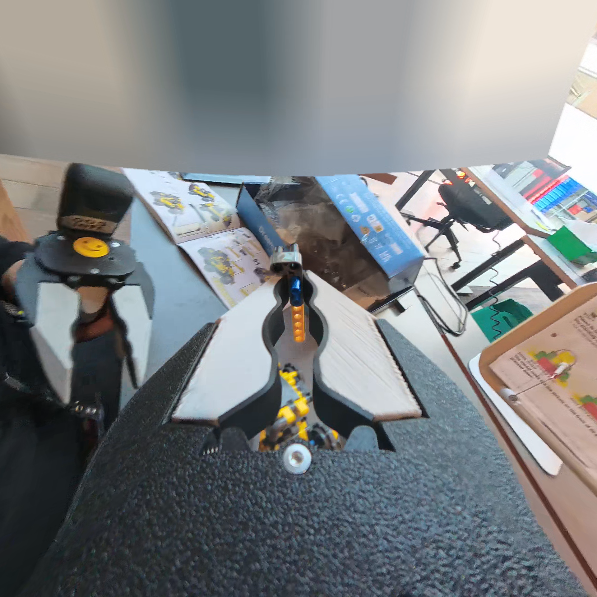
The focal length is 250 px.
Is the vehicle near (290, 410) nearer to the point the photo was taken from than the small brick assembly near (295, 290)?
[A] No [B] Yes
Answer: [A]
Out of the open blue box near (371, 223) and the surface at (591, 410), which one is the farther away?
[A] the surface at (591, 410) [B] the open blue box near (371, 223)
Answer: [A]
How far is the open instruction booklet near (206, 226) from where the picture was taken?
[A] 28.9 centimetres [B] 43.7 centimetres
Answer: [B]
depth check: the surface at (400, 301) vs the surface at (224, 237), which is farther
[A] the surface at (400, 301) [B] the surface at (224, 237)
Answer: [A]
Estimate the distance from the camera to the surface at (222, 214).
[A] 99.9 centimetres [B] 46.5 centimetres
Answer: [B]
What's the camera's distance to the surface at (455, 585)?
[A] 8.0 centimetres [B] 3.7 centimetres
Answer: [B]
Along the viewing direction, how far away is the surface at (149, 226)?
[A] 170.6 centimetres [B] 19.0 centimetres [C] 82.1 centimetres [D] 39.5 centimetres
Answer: [D]
